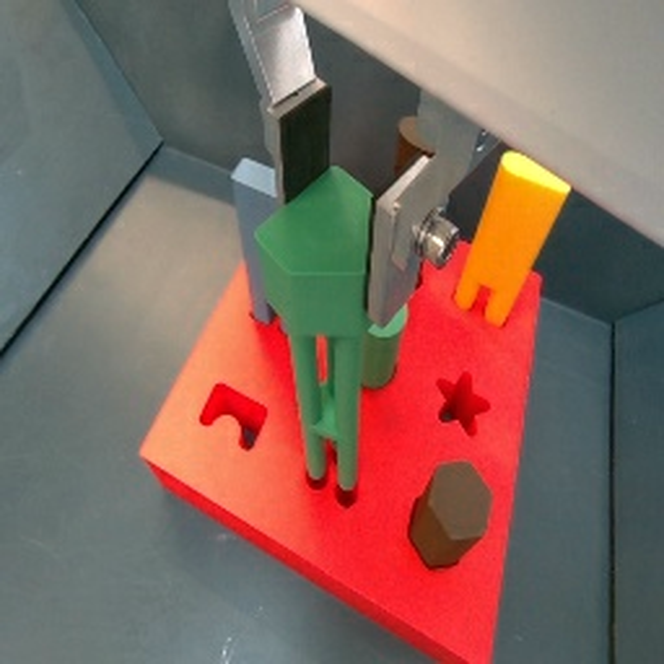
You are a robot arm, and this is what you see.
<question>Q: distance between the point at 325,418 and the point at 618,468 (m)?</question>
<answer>0.249 metres</answer>
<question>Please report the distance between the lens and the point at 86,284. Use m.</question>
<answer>I'd say 0.382 metres.</answer>
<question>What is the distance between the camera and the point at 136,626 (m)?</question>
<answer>0.264 metres, roughly.</answer>
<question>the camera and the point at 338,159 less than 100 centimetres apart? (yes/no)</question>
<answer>Yes</answer>
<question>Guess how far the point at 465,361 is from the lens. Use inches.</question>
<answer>About 11.7 inches.</answer>
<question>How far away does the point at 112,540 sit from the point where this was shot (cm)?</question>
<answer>Maybe 28.6 centimetres.</answer>
